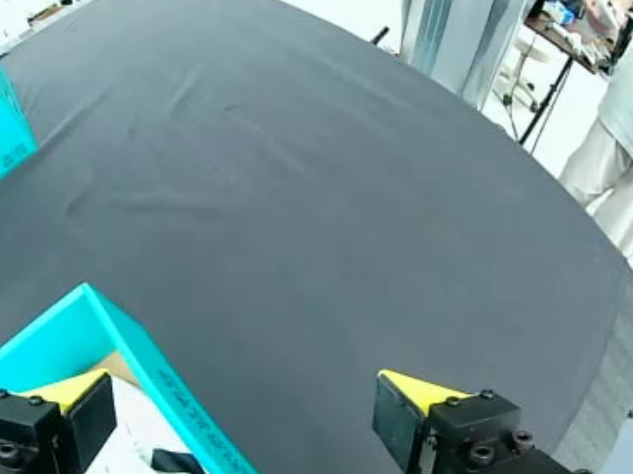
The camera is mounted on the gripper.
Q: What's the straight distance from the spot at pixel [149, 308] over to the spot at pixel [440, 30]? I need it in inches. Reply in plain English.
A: 36.3 inches
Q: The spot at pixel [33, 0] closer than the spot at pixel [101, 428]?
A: no
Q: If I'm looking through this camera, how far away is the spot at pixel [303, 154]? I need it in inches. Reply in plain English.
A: Roughly 20.5 inches from the viewpoint.
